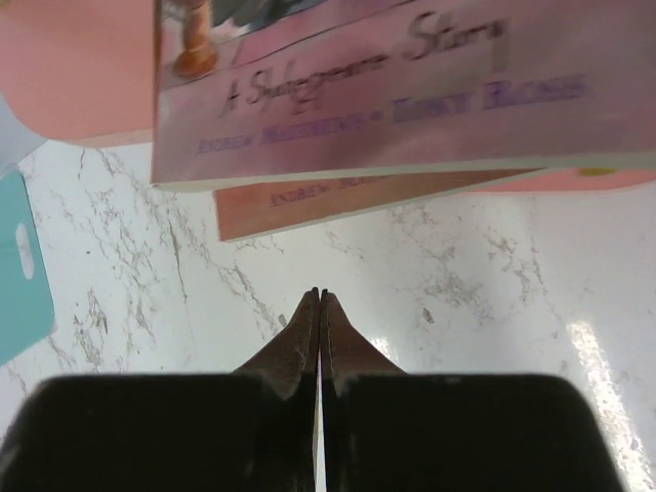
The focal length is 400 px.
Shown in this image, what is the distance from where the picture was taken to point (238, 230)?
13.2 centimetres

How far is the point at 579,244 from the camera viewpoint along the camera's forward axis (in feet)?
0.837

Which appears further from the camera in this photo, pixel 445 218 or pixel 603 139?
pixel 445 218

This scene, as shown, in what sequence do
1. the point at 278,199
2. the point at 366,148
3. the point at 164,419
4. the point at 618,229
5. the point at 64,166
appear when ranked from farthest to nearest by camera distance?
the point at 64,166
the point at 618,229
the point at 278,199
the point at 366,148
the point at 164,419

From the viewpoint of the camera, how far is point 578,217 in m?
0.256

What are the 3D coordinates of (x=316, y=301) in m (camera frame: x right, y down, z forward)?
(-0.003, 0.018, 0.135)

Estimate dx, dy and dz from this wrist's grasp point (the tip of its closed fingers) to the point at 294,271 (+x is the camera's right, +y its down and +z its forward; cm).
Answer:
(-2.6, 0.1, 20.4)

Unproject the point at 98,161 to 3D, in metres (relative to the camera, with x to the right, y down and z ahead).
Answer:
(-0.278, -0.105, 0.487)

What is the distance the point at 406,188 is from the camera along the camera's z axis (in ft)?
0.329

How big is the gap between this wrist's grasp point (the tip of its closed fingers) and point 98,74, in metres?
0.139

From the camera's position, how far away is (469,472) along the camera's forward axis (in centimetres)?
2.9

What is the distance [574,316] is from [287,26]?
0.255 meters

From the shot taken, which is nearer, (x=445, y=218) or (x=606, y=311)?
(x=606, y=311)

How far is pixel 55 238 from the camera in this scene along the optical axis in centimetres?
52.4

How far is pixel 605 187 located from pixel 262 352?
23.5cm

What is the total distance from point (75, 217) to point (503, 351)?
0.510 meters

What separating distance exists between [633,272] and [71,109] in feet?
1.055

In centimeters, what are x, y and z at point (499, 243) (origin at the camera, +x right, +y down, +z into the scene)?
(12.1, -0.2, 27.7)

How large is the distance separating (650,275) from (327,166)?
0.831 feet

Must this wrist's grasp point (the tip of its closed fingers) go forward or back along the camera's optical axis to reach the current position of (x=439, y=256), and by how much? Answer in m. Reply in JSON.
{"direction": "forward", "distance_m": 0.147}

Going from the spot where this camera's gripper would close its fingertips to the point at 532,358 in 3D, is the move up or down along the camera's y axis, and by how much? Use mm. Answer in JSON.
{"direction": "down", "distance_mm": 54}

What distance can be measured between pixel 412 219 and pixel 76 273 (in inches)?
16.94

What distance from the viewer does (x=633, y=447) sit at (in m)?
0.239

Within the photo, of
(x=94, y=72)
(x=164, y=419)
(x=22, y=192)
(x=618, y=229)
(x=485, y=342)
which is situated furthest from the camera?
(x=22, y=192)

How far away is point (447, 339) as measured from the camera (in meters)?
0.291

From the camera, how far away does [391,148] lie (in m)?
0.070

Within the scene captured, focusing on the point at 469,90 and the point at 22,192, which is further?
the point at 22,192
